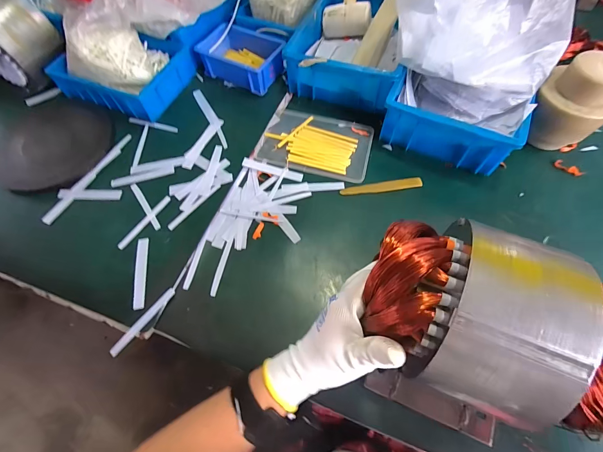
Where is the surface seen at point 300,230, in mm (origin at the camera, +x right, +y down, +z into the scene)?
(-1, 6, 441)

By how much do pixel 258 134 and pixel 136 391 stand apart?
40.41 inches

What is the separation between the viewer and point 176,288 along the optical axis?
1.305 feet

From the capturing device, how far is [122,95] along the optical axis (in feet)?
1.629

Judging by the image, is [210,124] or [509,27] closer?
[509,27]

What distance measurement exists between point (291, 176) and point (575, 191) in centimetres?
44.3

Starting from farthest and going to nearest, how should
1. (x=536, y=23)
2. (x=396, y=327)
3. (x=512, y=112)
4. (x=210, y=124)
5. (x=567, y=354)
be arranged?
(x=210, y=124) > (x=512, y=112) > (x=536, y=23) > (x=396, y=327) > (x=567, y=354)

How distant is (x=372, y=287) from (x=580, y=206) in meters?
0.427

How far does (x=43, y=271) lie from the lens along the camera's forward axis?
0.417m

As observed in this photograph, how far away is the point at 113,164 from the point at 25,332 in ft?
3.822

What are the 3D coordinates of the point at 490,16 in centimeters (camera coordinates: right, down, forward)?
(23.6, -26.2, 38.0)

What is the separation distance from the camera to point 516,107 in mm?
444

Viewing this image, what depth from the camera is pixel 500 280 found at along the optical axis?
211 mm

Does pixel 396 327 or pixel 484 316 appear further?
pixel 396 327

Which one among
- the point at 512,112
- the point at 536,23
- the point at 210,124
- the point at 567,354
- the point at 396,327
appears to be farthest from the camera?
the point at 210,124

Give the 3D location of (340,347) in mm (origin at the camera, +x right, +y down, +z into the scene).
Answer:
(35, 107, 269)

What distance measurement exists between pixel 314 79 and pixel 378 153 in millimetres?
171

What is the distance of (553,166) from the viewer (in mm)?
498

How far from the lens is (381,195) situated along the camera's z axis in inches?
18.67

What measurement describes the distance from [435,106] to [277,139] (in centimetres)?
26.4

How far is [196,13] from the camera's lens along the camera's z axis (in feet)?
1.691

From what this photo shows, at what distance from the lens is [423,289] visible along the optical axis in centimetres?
24.3

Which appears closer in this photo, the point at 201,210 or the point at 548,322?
the point at 548,322
